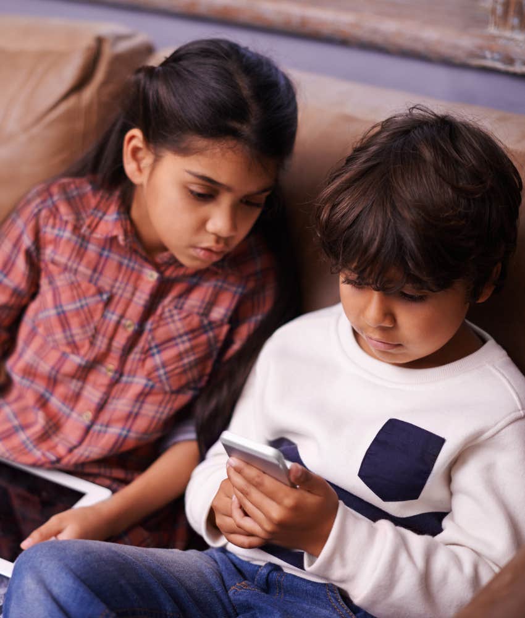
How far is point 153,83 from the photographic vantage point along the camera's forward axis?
3.75 ft

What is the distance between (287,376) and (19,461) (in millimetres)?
483

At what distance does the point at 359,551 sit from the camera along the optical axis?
2.77 feet

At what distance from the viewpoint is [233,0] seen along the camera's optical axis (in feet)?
5.08

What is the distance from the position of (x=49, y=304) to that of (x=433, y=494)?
689mm

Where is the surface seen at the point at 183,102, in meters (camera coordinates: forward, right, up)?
(1.08, -0.11, 0.30)

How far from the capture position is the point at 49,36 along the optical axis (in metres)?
1.48

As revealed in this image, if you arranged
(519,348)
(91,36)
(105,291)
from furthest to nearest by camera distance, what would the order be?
1. (91,36)
2. (105,291)
3. (519,348)

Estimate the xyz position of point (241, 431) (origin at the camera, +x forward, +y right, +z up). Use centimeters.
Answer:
(110, -3, -18)

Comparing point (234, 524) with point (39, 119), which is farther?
point (39, 119)

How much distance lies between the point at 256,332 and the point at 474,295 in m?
0.40

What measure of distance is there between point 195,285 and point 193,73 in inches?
13.0

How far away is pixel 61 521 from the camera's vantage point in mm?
1073

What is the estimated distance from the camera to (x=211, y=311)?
1.20m

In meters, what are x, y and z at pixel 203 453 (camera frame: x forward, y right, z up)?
(1.17, -0.09, -0.23)

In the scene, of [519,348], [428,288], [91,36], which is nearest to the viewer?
[428,288]

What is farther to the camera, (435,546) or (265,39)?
(265,39)

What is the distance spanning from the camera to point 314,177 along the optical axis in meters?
1.18

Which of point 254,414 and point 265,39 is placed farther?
point 265,39

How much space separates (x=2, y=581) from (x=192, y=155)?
0.64 metres

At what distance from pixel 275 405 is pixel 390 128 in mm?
394

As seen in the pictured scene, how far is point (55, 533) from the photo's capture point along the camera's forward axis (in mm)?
1067

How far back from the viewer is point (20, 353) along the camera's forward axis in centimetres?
127
